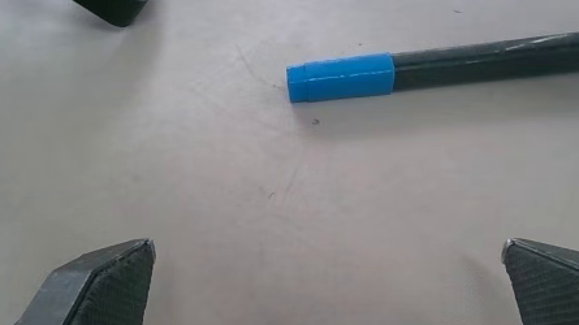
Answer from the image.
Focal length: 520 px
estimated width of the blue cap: 12 millimeters
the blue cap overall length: 32 millimeters
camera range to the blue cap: 155 millimeters
